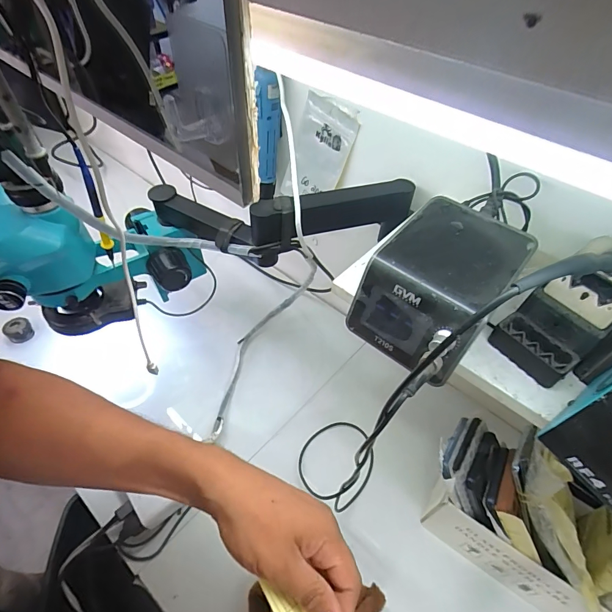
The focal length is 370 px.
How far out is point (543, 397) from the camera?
11.32 inches

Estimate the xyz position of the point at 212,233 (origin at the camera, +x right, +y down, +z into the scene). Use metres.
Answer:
(-0.115, -0.089, 0.460)

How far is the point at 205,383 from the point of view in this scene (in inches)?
29.55

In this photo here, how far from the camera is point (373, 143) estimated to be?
48.2 centimetres

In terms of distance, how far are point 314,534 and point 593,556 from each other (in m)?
0.31

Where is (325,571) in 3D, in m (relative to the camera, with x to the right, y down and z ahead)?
(0.014, 0.198, 0.279)

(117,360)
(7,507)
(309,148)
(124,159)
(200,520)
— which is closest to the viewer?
(200,520)

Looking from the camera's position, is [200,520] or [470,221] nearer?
[470,221]

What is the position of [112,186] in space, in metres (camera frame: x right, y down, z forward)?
(-0.511, -0.316, 0.987)

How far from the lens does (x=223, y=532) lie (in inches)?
11.06

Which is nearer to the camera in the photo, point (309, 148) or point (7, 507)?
point (309, 148)

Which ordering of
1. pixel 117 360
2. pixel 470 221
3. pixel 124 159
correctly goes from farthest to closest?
pixel 124 159 > pixel 117 360 > pixel 470 221

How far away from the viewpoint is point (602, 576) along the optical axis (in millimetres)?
346

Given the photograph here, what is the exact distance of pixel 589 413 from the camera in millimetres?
222

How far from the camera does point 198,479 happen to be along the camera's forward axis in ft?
0.96

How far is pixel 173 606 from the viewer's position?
416 millimetres

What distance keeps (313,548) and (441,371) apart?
162 millimetres

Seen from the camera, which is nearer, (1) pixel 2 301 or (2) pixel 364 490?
(1) pixel 2 301

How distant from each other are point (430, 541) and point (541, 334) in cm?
32.7

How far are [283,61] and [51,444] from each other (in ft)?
1.05

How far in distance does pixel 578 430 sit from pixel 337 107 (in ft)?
1.41

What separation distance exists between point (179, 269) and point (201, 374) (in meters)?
0.32

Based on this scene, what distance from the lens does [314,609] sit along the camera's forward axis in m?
0.27
